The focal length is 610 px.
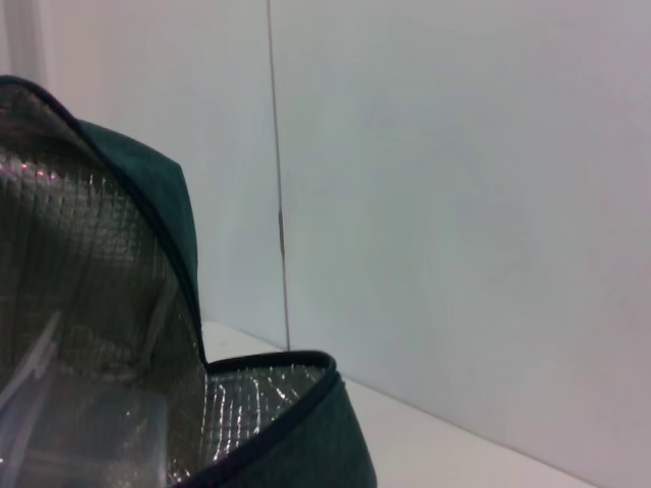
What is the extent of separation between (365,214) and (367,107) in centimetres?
8.6

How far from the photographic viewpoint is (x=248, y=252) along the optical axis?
0.64m

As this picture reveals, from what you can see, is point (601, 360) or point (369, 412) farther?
point (369, 412)

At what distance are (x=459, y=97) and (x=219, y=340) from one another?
1.254 feet

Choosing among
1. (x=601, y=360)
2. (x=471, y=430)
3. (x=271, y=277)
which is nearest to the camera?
(x=601, y=360)

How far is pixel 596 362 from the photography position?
0.39m

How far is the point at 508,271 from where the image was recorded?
1.382ft

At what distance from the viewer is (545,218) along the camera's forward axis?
394mm

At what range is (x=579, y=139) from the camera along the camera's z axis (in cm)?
36.9

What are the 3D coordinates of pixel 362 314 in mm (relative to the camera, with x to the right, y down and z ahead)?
(26, 60, 537)

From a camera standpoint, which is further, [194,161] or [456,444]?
[194,161]

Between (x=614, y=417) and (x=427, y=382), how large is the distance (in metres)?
0.15

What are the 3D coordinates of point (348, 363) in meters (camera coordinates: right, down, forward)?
(0.015, 0.108, 0.566)

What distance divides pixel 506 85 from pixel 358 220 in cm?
16.9

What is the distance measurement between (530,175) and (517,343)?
0.385 ft

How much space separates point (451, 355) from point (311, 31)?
28.7cm

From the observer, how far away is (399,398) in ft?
1.73

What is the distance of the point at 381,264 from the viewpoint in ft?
1.66

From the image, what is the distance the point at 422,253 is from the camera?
1.550 ft

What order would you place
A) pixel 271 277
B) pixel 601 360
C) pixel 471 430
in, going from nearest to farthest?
pixel 601 360, pixel 471 430, pixel 271 277

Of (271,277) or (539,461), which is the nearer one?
(539,461)

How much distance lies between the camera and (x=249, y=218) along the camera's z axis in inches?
24.76

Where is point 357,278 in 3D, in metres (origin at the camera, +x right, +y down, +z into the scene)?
(0.022, 0.027, 0.531)
